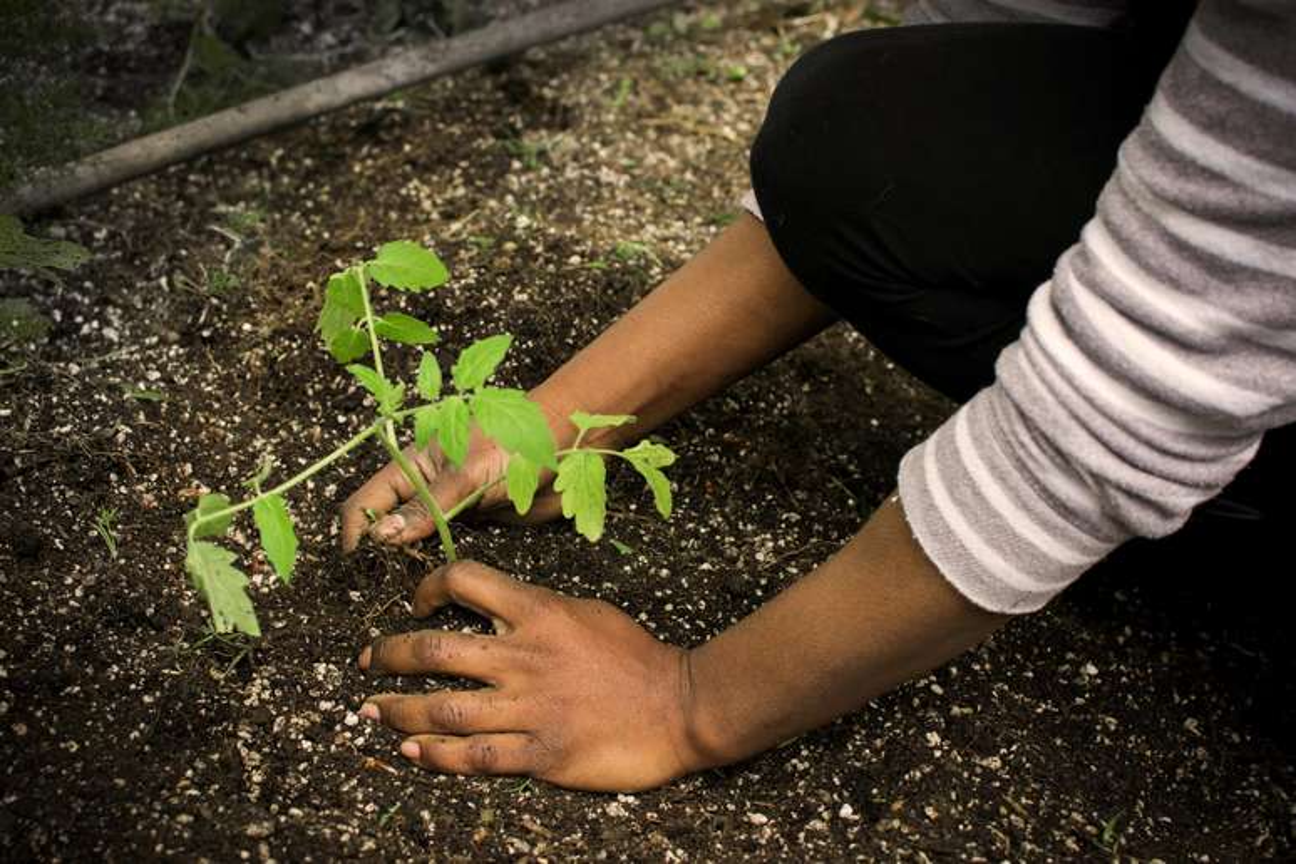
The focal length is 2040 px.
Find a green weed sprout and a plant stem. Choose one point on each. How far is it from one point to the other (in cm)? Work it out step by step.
Green weed sprout: pixel (426, 422), depth ≈ 104.4 cm
Plant stem: pixel (390, 432), depth ≈ 113.6 cm
Gap in the image plane ≈ 3.0 cm
Depth gap = 113.6 - 104.4 = 9.2 cm
Distance = √(gap in the image plane² + depth gap²) = √(3.0² + 9.2²) = 9.7 cm
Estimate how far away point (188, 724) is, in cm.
113.6
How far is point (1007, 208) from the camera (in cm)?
109.8
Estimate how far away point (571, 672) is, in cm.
114.5
